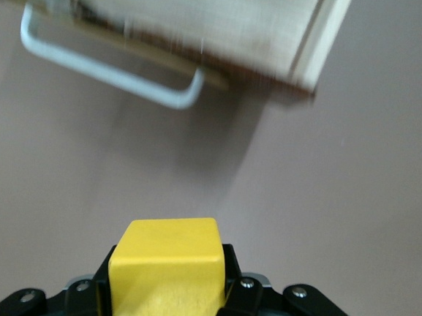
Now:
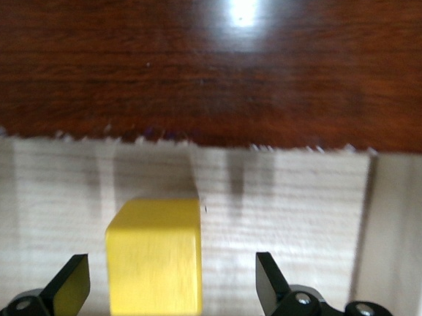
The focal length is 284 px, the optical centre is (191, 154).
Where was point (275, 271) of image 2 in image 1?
on the gripper
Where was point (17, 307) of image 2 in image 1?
on the gripper
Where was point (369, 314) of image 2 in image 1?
on the gripper
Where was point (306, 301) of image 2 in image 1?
on the gripper
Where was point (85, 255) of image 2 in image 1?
on the gripper
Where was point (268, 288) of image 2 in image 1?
on the gripper
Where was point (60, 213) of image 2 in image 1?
out of view
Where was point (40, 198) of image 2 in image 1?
out of view
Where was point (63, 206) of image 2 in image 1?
out of view
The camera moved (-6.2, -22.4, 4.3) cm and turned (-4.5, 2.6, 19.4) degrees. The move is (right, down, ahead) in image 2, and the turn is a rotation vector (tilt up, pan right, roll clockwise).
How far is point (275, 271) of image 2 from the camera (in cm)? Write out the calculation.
Match in image 1: it moves with the camera, so can't triangulate
Depth ≈ 12.5 cm
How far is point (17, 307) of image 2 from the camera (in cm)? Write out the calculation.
Match in image 1: it moves with the camera, so can't triangulate
Depth ≈ 10.1 cm
